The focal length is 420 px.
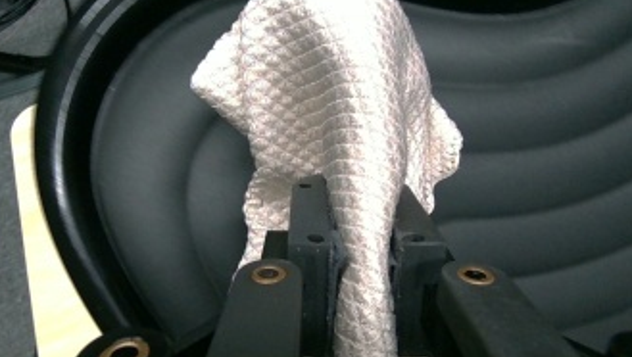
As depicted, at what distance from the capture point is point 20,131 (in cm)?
35.1

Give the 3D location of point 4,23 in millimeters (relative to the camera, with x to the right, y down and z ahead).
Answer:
(-911, -453, 1201)

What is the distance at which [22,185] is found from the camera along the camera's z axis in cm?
33.2

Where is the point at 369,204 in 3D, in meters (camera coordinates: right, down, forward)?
(0.011, 0.006, 0.089)

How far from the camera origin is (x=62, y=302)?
297mm

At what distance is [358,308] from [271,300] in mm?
22

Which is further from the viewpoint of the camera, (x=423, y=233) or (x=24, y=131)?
(x=24, y=131)

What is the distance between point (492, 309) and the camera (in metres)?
0.065

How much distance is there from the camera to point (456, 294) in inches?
2.70

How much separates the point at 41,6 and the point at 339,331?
150.6 cm

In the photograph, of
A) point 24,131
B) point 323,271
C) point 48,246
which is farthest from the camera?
point 24,131

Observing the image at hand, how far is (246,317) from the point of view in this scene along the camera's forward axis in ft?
0.205

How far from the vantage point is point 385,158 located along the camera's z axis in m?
0.092

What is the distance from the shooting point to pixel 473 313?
6.4 cm

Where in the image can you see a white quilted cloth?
(337,112)

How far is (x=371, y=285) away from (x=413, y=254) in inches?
0.41

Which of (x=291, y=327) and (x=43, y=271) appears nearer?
(x=291, y=327)

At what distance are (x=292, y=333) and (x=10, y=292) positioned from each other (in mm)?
1132
